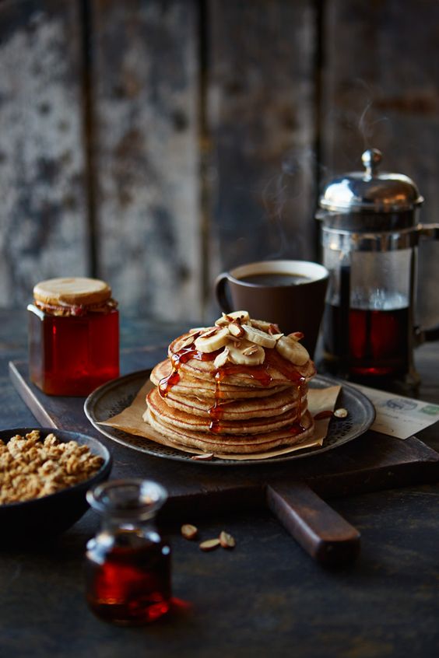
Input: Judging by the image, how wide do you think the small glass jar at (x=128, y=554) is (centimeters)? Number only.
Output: 5.3
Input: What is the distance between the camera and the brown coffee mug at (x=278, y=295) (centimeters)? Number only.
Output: 122.6
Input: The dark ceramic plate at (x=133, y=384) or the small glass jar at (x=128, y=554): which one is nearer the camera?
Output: small glass jar
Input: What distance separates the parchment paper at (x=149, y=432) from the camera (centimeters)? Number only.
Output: 108.8
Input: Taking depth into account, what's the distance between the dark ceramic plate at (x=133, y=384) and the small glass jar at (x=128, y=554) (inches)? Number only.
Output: 13.8
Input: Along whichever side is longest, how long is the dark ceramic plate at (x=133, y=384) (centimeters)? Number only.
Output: 24.1
